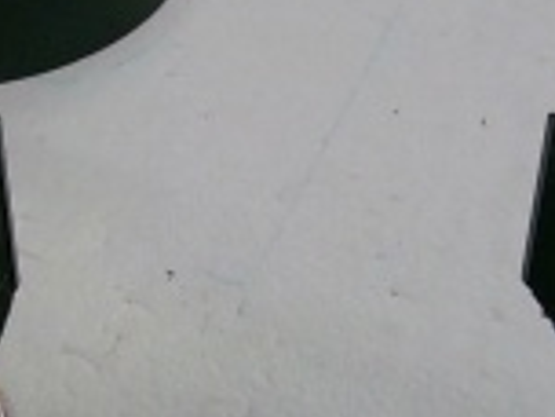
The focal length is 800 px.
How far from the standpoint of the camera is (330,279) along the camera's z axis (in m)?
0.20

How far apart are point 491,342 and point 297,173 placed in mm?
71

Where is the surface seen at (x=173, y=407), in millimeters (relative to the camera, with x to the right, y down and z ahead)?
(-23, 43, 172)

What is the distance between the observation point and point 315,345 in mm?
184

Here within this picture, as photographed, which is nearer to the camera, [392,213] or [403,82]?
[392,213]

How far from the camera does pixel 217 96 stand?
249 mm

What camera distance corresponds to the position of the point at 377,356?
0.18 meters

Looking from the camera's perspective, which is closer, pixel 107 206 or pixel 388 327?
pixel 388 327

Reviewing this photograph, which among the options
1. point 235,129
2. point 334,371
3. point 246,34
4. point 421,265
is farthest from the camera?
point 246,34

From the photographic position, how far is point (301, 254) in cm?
20.4

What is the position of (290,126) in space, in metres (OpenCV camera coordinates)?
(0.003, -0.025, 0.239)

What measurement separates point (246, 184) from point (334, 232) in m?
0.03

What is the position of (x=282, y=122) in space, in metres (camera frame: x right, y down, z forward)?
(0.001, -0.026, 0.240)

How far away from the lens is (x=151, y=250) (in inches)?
8.00

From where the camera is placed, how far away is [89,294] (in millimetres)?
193

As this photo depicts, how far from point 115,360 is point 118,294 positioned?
0.02m

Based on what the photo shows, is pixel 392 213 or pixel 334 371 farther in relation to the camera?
pixel 392 213

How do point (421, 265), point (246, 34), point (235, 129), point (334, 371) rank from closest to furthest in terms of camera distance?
point (334, 371) → point (421, 265) → point (235, 129) → point (246, 34)

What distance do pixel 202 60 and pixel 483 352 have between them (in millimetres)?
134

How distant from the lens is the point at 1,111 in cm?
24.2

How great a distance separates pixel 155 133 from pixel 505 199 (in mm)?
101

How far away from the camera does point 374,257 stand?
8.02 inches

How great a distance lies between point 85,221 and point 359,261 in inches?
2.87
